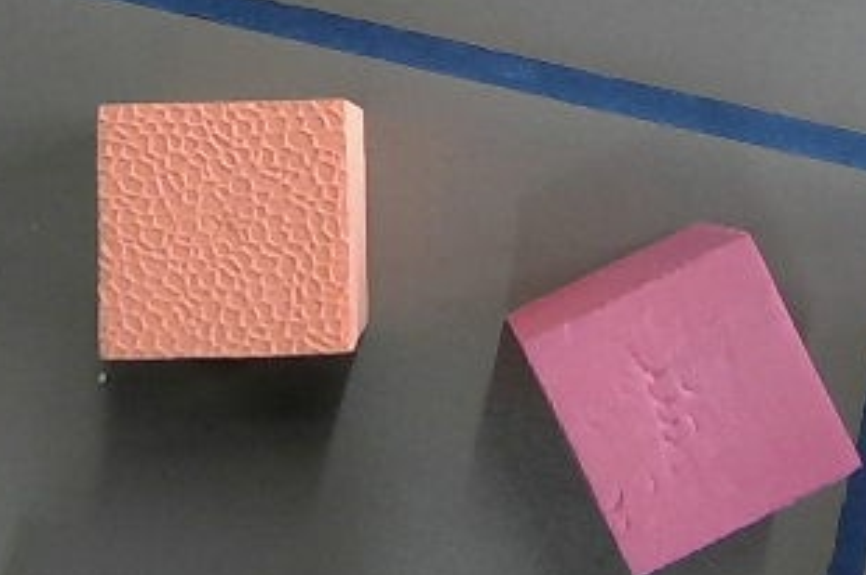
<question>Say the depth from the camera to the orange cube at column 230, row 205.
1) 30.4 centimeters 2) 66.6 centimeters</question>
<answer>1) 30.4 centimeters</answer>
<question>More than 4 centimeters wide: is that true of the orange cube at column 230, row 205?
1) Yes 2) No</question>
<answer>1) Yes</answer>
